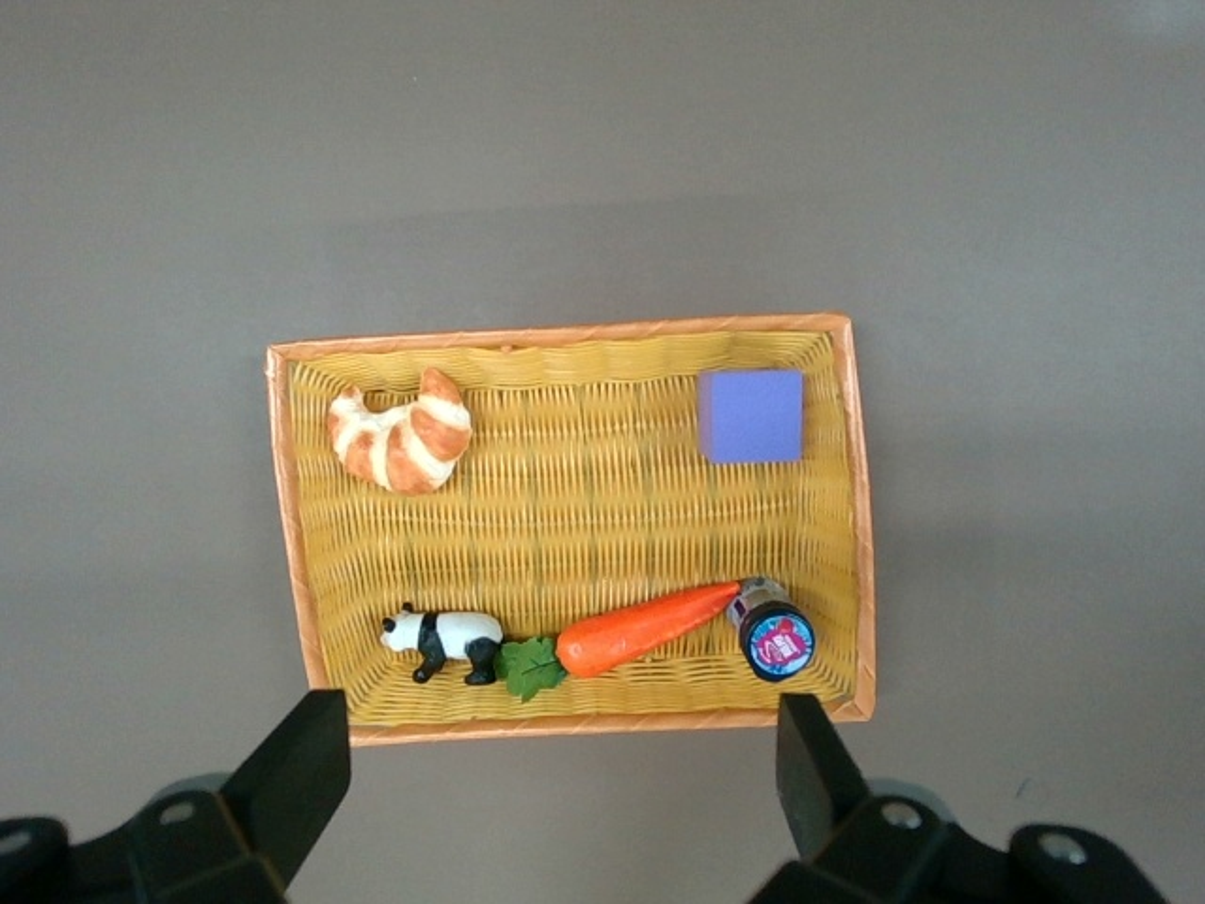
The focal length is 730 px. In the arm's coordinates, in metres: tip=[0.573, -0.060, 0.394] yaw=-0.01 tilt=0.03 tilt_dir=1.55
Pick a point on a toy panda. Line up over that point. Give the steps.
Toy panda: pixel (441, 635)
Where the gripper would land: (595, 512)
Offset right in the picture ≈ -0.114 m
Offset up in the picture ≈ -0.085 m
Picture right, in the arm's axes = (cos(yaw), sin(yaw)) = (cos(-0.01), sin(-0.01)) = (1.000, -0.010)
Picture up, in the arm's axes = (-sin(yaw), cos(yaw)) = (0.010, 1.000)
Move = offset right × picture right + offset up × picture up = -0.114 × (1.000, -0.010) + (-0.085) × (0.010, 1.000) = (-0.115, -0.084) m
New position = tip + move = (0.573, -0.060) + (-0.115, -0.084) = (0.458, -0.144) m
Distance to move = √((-0.115)² + (-0.084)²) = 0.142 m
Lined up before moving (within 0.02 m)? 0.142 ≥ 0.02, so no
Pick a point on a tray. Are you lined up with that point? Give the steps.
Tray: pixel (584, 507)
Where the gripper would land: (595, 512)
Offset right in the picture ≈ -0.008 m
Offset up in the picture ≈ 0.004 m
Picture right, in the arm's axes = (cos(yaw), sin(yaw)) = (cos(-0.01), sin(-0.01)) = (1.000, -0.010)
Picture up, in the arm's axes = (-sin(yaw), cos(yaw)) = (0.010, 1.000)
Move = offset right × picture right + offset up × picture up = -0.008 × (1.000, -0.010) + 0.004 × (0.010, 1.000) = (-0.008, 0.004) m
New position = tip + move = (0.573, -0.060) + (-0.008, 0.004) = (0.565, -0.056) m
Distance to move = √((-0.008)² + 0.004²) = 0.009 m
Lined up (within 0.02 m)? 0.009 < 0.02, so yes
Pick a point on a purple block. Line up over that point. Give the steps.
Purple block: pixel (750, 409)
Where the gripper would land: (595, 512)
Offset right in the picture ≈ 0.105 m
Offset up in the picture ≈ 0.074 m
Picture right, in the arm's axes = (cos(yaw), sin(yaw)) = (cos(-0.01), sin(-0.01)) = (1.000, -0.010)
Picture up, in the arm's axes = (-sin(yaw), cos(yaw)) = (0.010, 1.000)
Move = offset right × picture right + offset up × picture up = 0.105 × (1.000, -0.010) + 0.074 × (0.010, 1.000) = (0.106, 0.073) m
New position = tip + move = (0.573, -0.060) + (0.106, 0.073) = (0.679, 0.013) m
Distance to move = √(0.106² + 0.073²) = 0.129 m
Lined up before moving (within 0.02 m)? 0.129 ≥ 0.02, so no
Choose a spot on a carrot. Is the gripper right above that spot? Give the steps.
Carrot: pixel (605, 641)
Where the gripper would land: (595, 512)
Offset right in the picture ≈ 0.005 m
Offset up in the picture ≈ -0.092 m
Picture right, in the arm's axes = (cos(yaw), sin(yaw)) = (cos(-0.01), sin(-0.01)) = (1.000, -0.010)
Picture up, in the arm's axes = (-sin(yaw), cos(yaw)) = (0.010, 1.000)
Move = offset right × picture right + offset up × picture up = 0.005 × (1.000, -0.010) + (-0.092) × (0.010, 1.000) = (0.004, -0.092) m
New position = tip + move = (0.573, -0.060) + (0.004, -0.092) = (0.577, -0.152) m
Distance to move = √(0.004² + (-0.092)²) = 0.092 m
Lined up (within 0.02 m)? 0.092 ≥ 0.02, so no
